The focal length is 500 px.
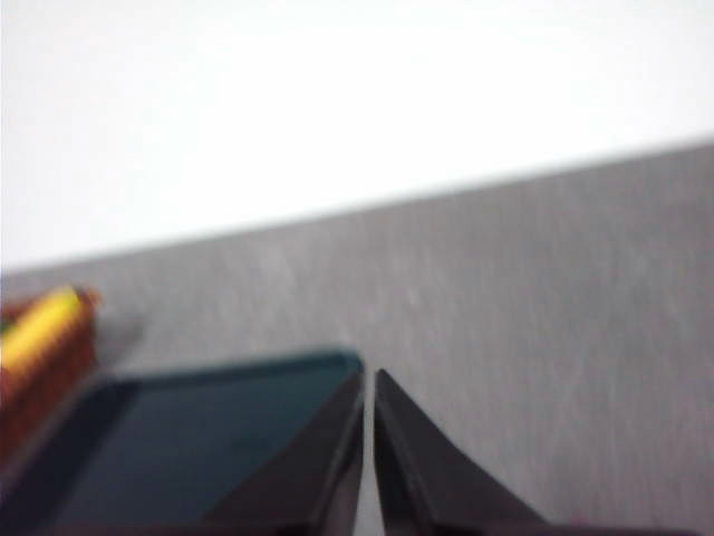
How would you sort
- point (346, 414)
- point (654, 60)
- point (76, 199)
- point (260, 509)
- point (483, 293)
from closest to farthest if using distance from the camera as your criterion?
point (260, 509)
point (346, 414)
point (483, 293)
point (654, 60)
point (76, 199)

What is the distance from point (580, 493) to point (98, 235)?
785 mm

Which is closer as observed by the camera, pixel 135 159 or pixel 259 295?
pixel 259 295

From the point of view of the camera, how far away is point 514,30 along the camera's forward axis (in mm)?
624

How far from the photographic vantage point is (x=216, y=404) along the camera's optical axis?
42.1 centimetres

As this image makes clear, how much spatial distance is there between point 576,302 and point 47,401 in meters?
0.48

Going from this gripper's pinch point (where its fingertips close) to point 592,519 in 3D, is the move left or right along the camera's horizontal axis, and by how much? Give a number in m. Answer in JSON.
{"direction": "right", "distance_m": 0.118}

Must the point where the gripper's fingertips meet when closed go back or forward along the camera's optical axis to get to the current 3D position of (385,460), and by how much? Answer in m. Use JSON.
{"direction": "back", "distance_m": 0.025}

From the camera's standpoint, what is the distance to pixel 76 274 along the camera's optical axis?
2.606 ft

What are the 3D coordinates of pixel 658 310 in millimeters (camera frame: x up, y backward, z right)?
(-35, -402, 233)

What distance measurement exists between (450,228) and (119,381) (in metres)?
0.40

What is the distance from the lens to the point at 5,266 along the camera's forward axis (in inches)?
33.72

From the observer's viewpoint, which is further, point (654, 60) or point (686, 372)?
point (654, 60)

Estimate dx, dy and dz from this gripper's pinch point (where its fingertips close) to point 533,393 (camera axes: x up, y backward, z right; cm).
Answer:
(-5.9, -23.0, 11.7)

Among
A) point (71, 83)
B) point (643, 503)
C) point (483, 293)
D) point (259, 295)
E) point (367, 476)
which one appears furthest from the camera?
point (71, 83)

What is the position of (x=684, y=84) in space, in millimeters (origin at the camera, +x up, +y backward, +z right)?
(229, -634, 401)

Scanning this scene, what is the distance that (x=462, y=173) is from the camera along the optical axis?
0.71m

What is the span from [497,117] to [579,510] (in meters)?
0.52

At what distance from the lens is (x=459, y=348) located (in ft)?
1.36

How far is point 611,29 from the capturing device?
614 millimetres

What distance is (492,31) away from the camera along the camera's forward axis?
0.63 metres

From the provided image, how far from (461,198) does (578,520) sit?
0.50 metres

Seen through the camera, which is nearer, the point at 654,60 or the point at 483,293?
the point at 483,293

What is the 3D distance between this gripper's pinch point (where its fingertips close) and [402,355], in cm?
30.8

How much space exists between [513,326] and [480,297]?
0.193ft

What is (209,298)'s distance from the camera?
61.0 cm

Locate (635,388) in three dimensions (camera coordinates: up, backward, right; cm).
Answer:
(-8.1, -33.8, 18.0)
